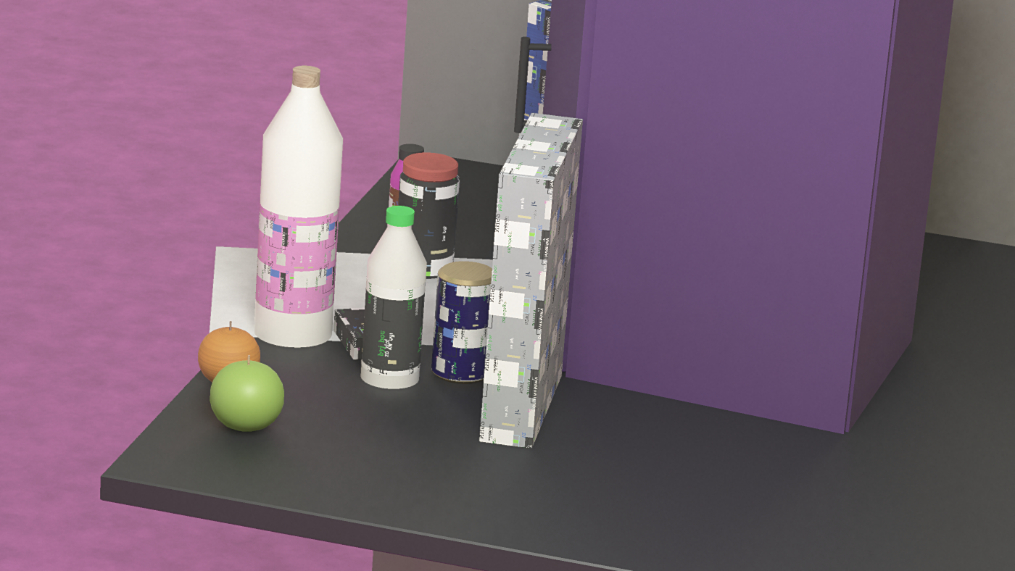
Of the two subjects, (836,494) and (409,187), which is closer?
(836,494)

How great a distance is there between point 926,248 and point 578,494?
90.1cm

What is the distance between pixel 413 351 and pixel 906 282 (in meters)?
0.575

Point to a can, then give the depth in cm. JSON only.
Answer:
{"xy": [461, 322], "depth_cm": 376.5}

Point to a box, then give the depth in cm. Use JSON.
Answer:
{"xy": [530, 279], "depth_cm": 358.0}

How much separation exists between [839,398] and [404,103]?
959 millimetres

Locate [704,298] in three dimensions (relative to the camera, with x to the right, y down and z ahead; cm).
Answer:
(21.3, 1.5, 374.5)

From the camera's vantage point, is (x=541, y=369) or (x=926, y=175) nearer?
(x=541, y=369)

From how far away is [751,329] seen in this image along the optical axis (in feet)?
12.263

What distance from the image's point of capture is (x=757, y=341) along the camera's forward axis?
3740 mm

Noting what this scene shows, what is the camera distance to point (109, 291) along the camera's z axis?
6207 mm

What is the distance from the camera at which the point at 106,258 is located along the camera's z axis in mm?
6357

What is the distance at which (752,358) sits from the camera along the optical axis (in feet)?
12.298

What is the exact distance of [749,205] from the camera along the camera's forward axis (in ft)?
12.109

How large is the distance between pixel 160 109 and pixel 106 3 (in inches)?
28.56

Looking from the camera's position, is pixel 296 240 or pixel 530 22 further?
pixel 530 22

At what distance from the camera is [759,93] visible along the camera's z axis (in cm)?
364.5

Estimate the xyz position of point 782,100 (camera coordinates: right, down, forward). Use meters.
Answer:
(0.289, -0.195, 3.639)

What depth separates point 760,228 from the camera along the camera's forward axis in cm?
369.5
